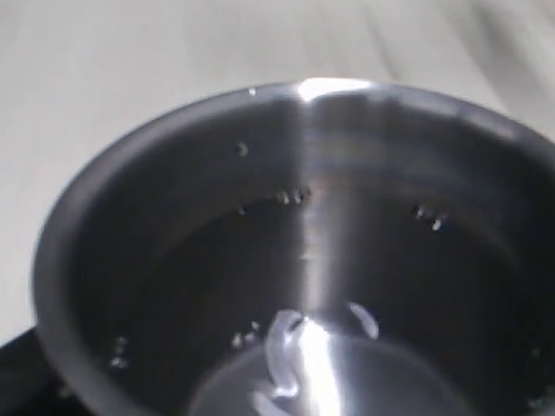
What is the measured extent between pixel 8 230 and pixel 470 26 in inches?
11.17

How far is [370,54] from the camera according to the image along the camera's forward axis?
33.9cm

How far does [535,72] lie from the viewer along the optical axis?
0.32m

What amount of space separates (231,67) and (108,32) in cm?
8.9

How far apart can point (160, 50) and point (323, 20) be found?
10.5cm

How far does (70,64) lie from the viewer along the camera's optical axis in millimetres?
338

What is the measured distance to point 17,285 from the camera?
229mm

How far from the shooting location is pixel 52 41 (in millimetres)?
357

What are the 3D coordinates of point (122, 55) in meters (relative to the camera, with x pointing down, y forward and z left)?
(-0.089, 0.344, 0.090)

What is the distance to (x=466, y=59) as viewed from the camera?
333 mm

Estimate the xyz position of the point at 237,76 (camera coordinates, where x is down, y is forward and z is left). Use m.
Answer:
(-0.074, 0.326, 0.022)

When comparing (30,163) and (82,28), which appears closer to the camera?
(30,163)

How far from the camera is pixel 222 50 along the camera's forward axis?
34.6cm

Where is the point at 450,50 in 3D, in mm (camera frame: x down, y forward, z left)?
(-93, 340, -102)

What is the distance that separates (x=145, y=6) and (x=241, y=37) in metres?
0.08

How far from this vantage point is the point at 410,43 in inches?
13.68

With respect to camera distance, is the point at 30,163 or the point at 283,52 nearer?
the point at 30,163

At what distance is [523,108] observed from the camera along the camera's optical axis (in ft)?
0.98

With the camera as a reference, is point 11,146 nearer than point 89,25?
Yes

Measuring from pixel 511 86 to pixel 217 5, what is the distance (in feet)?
0.64

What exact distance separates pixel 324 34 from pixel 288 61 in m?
0.04
